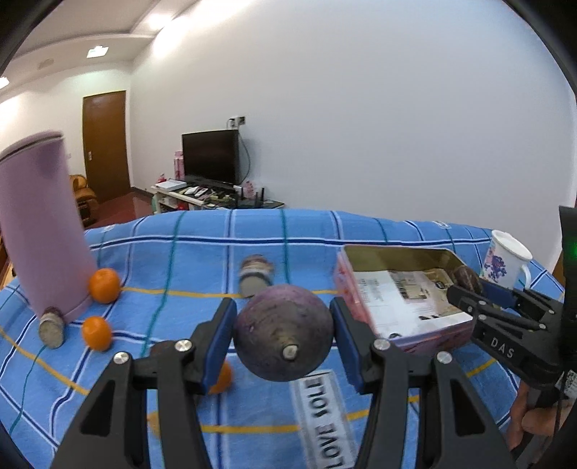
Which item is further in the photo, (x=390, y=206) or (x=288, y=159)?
(x=288, y=159)

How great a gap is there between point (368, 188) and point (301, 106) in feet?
2.275

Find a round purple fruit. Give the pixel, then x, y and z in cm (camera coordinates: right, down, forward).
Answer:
(285, 336), at (0.2, 3.7, 8.7)

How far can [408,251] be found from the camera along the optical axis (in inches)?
11.04

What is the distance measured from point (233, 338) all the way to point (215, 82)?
7.203 feet

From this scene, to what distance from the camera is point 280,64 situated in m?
1.170

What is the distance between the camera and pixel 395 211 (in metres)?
1.164

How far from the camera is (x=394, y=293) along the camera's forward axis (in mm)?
262

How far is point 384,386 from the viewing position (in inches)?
2.13

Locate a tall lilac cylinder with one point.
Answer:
[43, 231]

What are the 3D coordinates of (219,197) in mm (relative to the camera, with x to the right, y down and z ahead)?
(-473, -370, 1589)

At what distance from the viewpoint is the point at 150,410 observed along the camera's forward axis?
11.4 cm

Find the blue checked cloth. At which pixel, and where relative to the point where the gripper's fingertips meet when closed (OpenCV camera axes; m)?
[188, 252], offset (-0.126, -0.027, 0.148)

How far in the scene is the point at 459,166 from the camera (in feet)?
2.720

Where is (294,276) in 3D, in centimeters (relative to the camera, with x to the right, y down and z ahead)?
(1.7, 3.9, 28.7)

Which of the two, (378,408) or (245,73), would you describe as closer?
(378,408)

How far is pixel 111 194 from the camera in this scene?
3146mm

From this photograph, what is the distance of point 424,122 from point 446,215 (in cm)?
53.1

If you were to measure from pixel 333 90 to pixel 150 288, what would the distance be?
140.0 centimetres

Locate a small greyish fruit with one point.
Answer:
(53, 327)

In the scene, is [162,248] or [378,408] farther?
[162,248]
